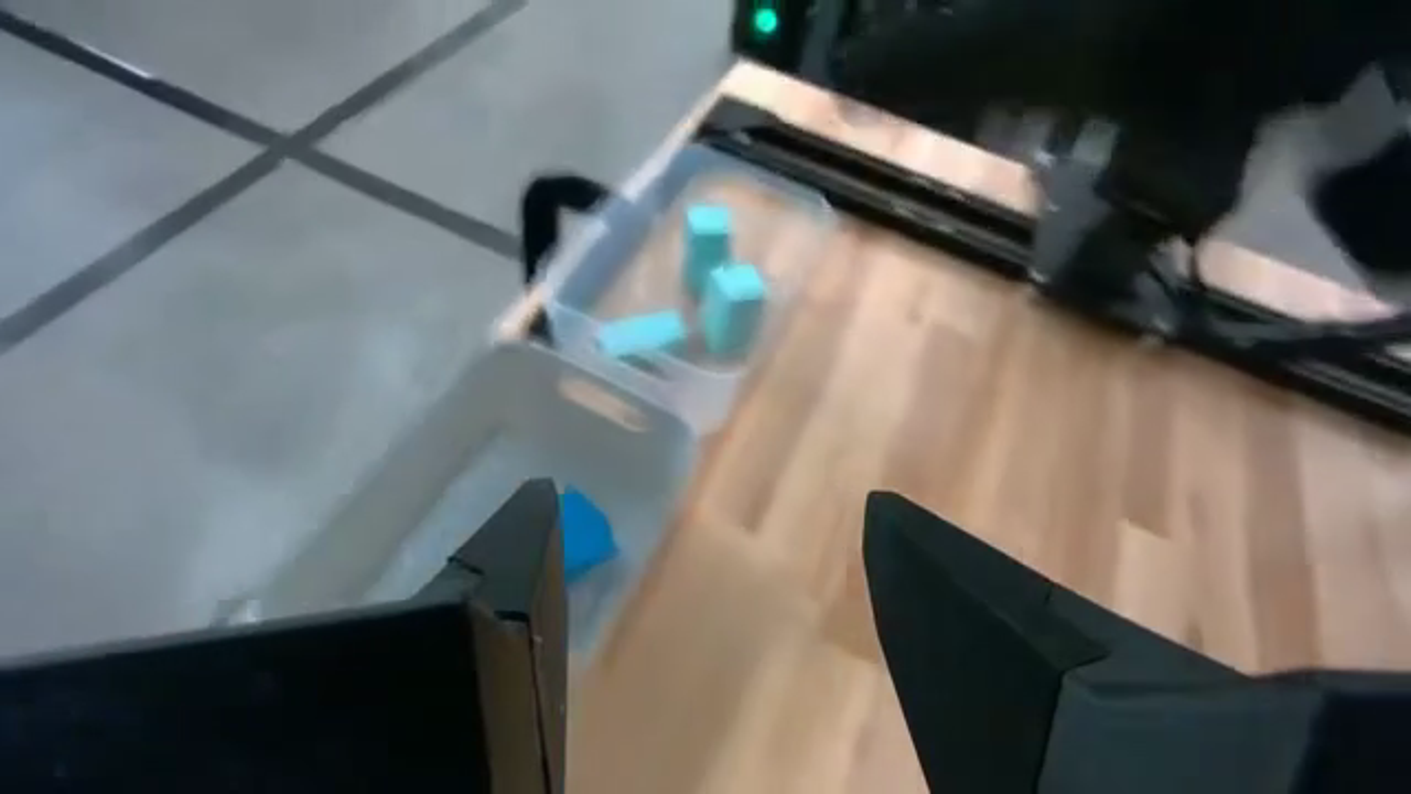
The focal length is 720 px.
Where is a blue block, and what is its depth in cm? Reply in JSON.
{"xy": [737, 290], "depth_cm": 47.2}
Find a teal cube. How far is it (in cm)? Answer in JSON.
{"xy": [708, 219], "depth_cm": 50.8}
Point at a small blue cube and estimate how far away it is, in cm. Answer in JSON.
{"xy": [640, 334], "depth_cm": 50.0}
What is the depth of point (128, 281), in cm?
148.5
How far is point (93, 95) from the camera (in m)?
1.804
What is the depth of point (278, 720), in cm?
3.9
